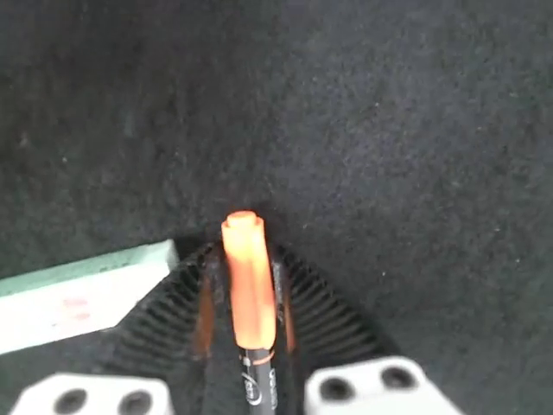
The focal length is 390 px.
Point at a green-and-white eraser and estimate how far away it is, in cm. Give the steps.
Position in the image: (79, 298)
Opposite edges: (78, 261), (95, 330)
Apparent span = √((95 - 78)² + (330 - 261)²) = 71 px
True span ≈ 2.4 cm
Distance from the camera = focal length · true span / apparent span = 390 · 2.4 / 71 = 13.2 cm
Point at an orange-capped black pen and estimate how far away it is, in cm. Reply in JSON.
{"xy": [249, 277], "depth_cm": 12.7}
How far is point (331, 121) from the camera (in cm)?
12.9
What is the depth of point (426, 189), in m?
0.14
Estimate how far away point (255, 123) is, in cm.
12.8
